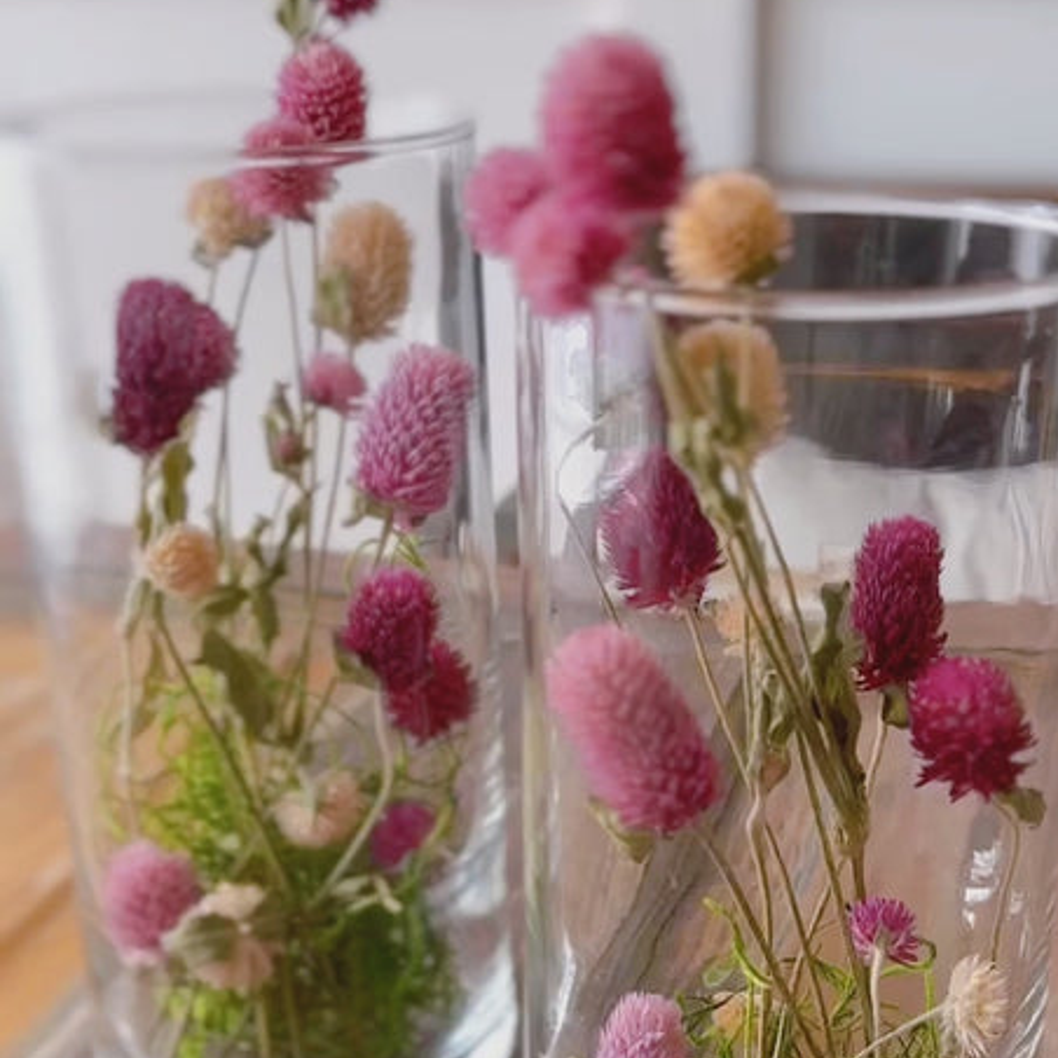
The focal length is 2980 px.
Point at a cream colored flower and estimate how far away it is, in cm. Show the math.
Pixel: (363, 272)
Edge pixels: (354, 340), (375, 202)
Size in pixels = sqrt((375 - 354)^2 + (340 - 202)^2) = 140 px
True size: about 2.5 cm
Depth = focal length * true size / size in pixels = 2980 * 2.5 / 140 = 53.2 cm
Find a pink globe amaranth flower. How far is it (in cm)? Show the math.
Pixel: (633, 731)
Edge pixels: (574, 635), (689, 825)
Size in pixels = sqrt((689 - 574)^2 + (825 - 635)^2) = 222 px
True size: about 3.3 cm
Depth = focal length * true size / size in pixels = 2980 * 3.3 / 222 = 44.3 cm
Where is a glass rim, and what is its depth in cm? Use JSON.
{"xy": [909, 303], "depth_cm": 43.2}
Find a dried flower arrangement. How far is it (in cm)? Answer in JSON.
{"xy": [825, 981], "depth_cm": 48.6}
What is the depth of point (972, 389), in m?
0.46
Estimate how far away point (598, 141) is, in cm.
41.4
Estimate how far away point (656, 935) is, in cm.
49.8
